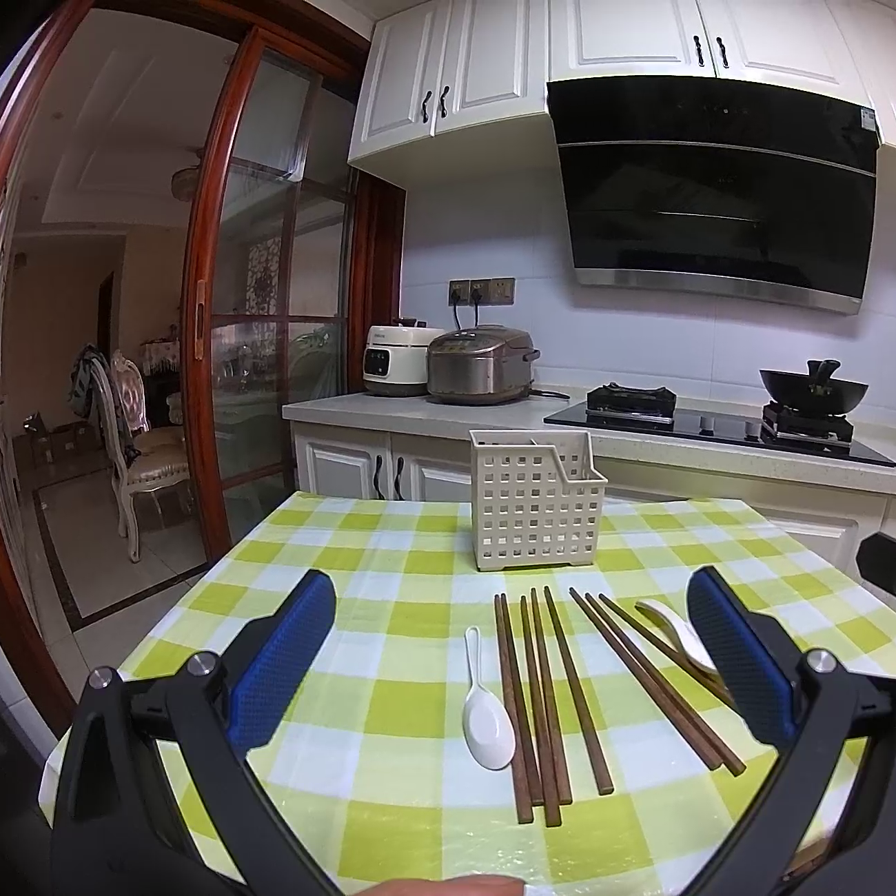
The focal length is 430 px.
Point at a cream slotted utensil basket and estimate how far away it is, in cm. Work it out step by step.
Position in the image: (537, 500)
Opposite edges: (471, 501), (602, 502)
Apparent size = √((602 - 471)² + (502 - 501)²) = 131 px
Real size ≈ 14.7 cm
Depth = focal length × real size / apparent size = 430 × 14.7 / 131 = 48.3 cm
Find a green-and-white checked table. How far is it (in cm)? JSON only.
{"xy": [389, 552], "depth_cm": 50.5}
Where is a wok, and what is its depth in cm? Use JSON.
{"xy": [813, 392], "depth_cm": 77.0}
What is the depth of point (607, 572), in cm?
47.5
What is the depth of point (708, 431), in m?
0.82
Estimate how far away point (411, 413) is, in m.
0.99
